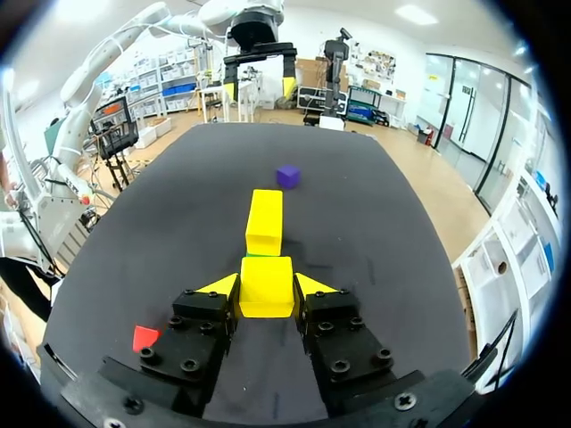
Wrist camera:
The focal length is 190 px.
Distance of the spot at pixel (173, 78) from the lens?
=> 311.5 cm from the camera.
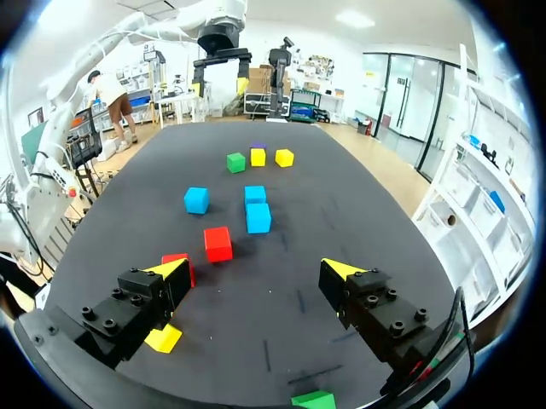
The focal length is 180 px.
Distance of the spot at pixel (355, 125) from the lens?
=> 402.1 cm from the camera.
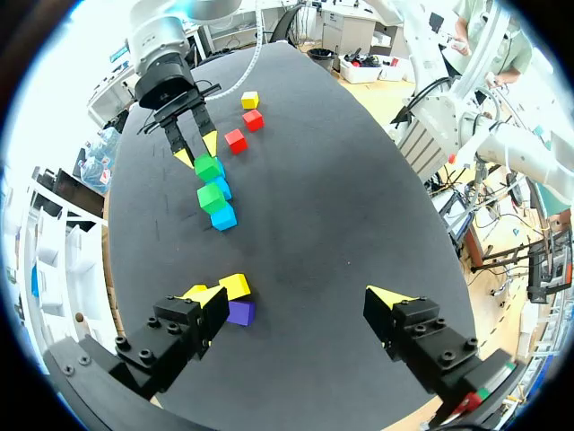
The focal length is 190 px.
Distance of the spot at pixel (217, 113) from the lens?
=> 37.0 cm from the camera.
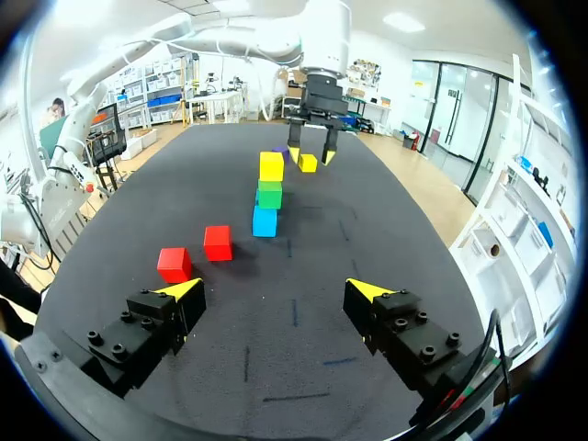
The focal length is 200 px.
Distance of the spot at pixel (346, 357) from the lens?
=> 14.1 cm from the camera.
